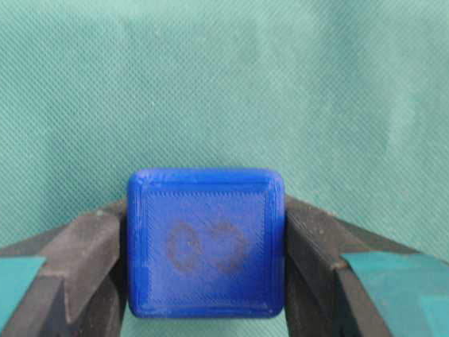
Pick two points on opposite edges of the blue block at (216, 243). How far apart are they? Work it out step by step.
Real size ≈ 4.0 cm
Edges: (127, 243), (284, 243)
Apparent size = 284 - 127 = 157 px
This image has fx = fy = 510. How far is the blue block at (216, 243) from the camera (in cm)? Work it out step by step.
Distance from the camera = focal length · real size / apparent size = 510 · 4.0 / 157 = 13.0 cm
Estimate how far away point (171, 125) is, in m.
0.171
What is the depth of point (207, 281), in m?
0.129
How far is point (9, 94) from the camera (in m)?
0.170
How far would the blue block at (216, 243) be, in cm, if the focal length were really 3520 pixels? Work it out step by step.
Distance from the camera = focal length · real size / apparent size = 3520 · 4.0 / 157 = 89.7 cm
